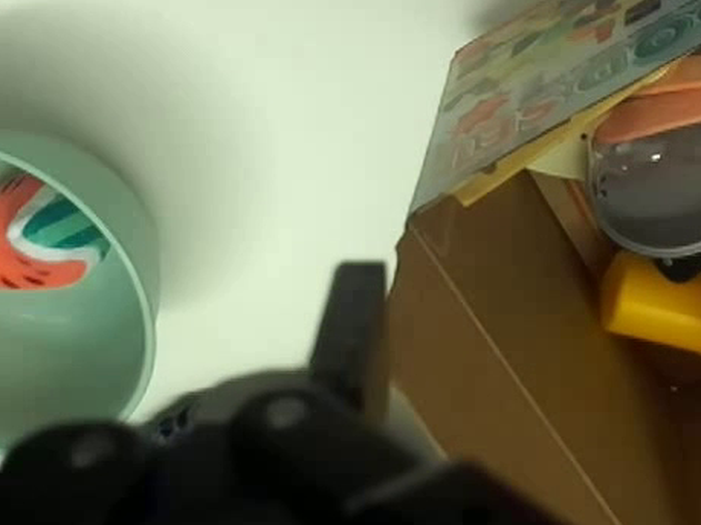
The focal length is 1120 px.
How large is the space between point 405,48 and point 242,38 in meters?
0.08

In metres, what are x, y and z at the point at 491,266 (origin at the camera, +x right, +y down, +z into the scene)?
(0.048, 0.001, 0.380)

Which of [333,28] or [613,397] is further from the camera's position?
[333,28]

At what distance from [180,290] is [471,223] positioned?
0.860ft

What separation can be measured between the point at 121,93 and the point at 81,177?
6.9 cm

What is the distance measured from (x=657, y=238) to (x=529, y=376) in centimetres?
11.2

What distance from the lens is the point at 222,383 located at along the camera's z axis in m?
0.64

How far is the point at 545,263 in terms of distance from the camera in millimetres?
431

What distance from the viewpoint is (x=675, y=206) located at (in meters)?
0.43

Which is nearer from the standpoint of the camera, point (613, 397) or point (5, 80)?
point (613, 397)

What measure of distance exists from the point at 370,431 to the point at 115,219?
0.41 metres

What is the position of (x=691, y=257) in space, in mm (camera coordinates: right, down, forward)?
(135, -2, 433)

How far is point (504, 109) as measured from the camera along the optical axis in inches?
14.44

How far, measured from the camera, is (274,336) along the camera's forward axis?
0.61 meters

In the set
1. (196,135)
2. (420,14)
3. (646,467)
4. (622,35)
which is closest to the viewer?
(622,35)

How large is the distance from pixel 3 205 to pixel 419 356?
0.30m

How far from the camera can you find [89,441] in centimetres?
11.3

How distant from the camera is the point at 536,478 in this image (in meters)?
0.33

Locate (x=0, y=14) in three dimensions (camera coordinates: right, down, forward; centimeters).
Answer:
(-17.0, -12.2, 56.1)

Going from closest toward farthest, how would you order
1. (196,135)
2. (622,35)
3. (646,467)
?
(622,35), (646,467), (196,135)

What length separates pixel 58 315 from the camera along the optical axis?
0.59m

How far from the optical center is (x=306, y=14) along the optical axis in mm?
518
